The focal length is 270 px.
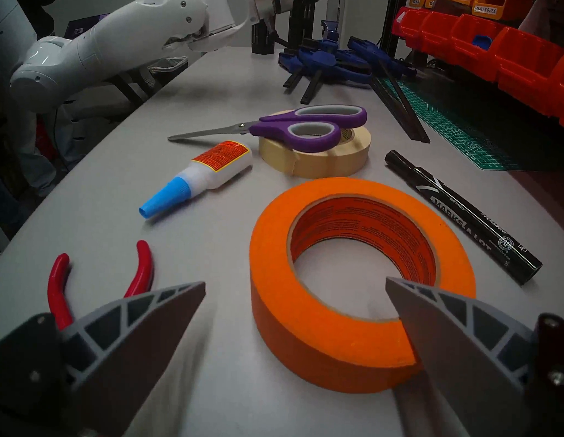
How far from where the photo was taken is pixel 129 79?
1286 mm

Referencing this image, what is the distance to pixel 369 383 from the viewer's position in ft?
0.33

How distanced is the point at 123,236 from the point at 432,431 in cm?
21.1

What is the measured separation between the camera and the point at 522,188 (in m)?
0.25

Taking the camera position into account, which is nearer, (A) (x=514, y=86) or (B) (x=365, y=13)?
(A) (x=514, y=86)

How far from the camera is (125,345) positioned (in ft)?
0.22

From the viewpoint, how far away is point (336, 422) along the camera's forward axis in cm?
10.4

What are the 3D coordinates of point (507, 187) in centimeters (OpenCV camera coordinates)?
(24.0, -3.2, 24.8)

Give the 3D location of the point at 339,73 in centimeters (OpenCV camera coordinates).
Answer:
(10.8, -27.7, 48.4)

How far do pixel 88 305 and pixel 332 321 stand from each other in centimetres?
13.5

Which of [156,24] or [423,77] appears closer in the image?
[156,24]

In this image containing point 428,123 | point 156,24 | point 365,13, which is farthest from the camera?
point 365,13

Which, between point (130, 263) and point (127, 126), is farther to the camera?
point (127, 126)

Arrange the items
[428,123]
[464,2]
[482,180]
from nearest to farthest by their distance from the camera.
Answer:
[482,180]
[428,123]
[464,2]

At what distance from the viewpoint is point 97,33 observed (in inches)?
12.27

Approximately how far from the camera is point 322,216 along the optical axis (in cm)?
16.3

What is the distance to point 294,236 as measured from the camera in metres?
0.14

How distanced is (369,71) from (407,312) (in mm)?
532

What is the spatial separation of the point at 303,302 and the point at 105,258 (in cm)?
13.7

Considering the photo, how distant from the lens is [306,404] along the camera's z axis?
0.11 metres

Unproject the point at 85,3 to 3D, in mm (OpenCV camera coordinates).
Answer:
(-1596, -1700, 1678)

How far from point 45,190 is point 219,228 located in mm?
1850

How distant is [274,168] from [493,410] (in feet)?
0.76
